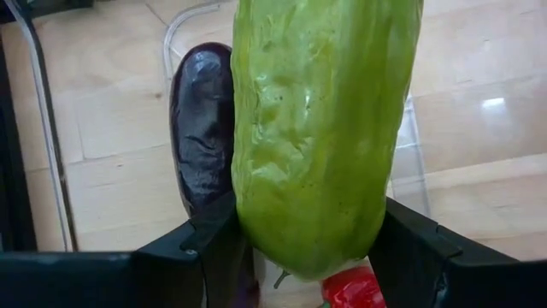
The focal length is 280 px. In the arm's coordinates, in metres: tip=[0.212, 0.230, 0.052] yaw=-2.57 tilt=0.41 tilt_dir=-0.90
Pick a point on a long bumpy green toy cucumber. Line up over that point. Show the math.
Long bumpy green toy cucumber: pixel (320, 128)
Going straight down, the gripper lands at: (301, 205)
Error right in the image ≈ 0.003 m
Error up in the image ≈ 0.023 m
Image right, in the arm's axes = (cos(yaw), sin(yaw)) = (cos(-2.57), sin(-2.57)) = (-0.841, -0.541)
Image up, in the arm's axes = (-sin(yaw), cos(yaw)) = (0.541, -0.841)
Move = error right × image right + error up × image up = 0.003 × (-0.841, -0.541) + 0.023 × (0.541, -0.841) = (0.010, -0.021) m
Target = tip + move = (0.212, 0.230) + (0.010, -0.021) = (0.222, 0.209) m
Length of the move = √(0.010² + (-0.021)²) = 0.023 m
Lined up to begin with (within 0.02 m)? 0.023 ≥ 0.02, so no
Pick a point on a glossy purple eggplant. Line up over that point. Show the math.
Glossy purple eggplant: pixel (203, 124)
Going straight down, the gripper lands at: (301, 205)
Error right in the image ≈ -0.048 m
Error up in the image ≈ 0.037 m
Image right, in the arm's axes = (cos(yaw), sin(yaw)) = (cos(-2.57), sin(-2.57)) = (-0.841, -0.541)
Image up, in the arm's axes = (-sin(yaw), cos(yaw)) = (0.541, -0.841)
Move = error right × image right + error up × image up = -0.048 × (-0.841, -0.541) + 0.037 × (0.541, -0.841) = (0.060, -0.005) m
Target = tip + move = (0.212, 0.230) + (0.060, -0.005) = (0.272, 0.225) m
Length of the move = √(0.060² + (-0.005)²) = 0.060 m
Lined up to begin with (within 0.02 m)? 0.060 ≥ 0.02, so no
